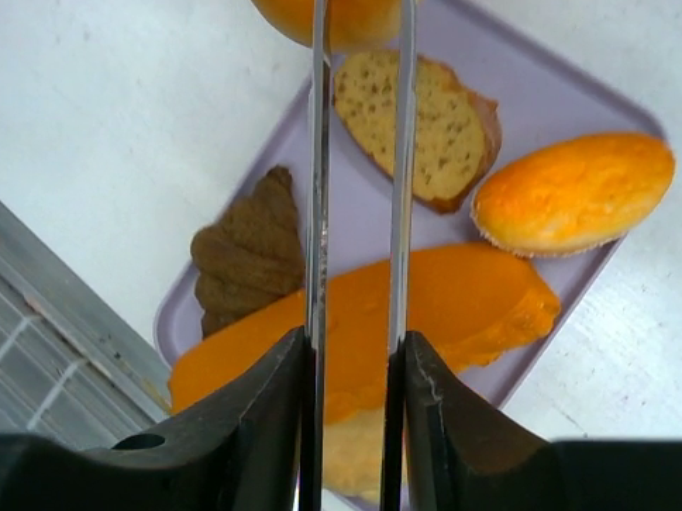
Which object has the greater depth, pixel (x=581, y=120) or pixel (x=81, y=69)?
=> pixel (x=81, y=69)
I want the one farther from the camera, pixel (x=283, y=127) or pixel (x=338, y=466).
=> pixel (x=283, y=127)
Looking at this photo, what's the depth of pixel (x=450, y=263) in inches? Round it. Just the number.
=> 12
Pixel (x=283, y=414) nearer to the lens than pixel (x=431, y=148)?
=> yes
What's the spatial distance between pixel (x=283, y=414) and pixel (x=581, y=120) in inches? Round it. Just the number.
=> 12
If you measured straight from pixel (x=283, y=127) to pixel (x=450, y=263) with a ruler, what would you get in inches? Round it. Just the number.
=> 6
